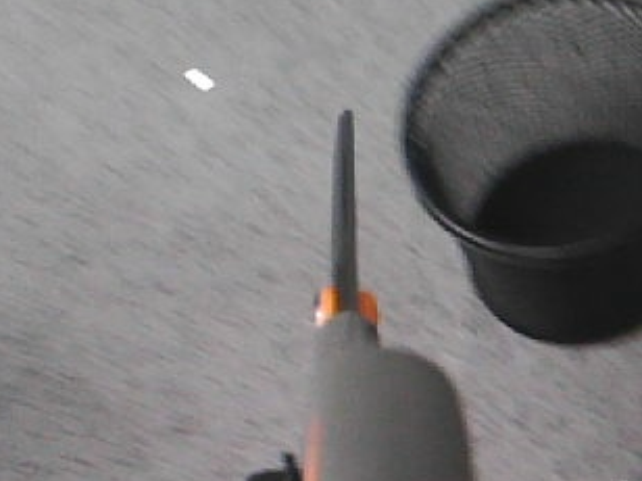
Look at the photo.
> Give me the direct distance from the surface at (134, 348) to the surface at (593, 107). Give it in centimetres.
About 19.7 centimeters.
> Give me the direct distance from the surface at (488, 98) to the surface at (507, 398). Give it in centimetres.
About 10.4 centimeters.
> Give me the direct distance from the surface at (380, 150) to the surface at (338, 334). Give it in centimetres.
About 26.7 centimeters.
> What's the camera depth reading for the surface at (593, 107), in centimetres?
About 34.1 centimeters.
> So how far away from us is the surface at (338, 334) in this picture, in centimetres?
About 14.4 centimeters.
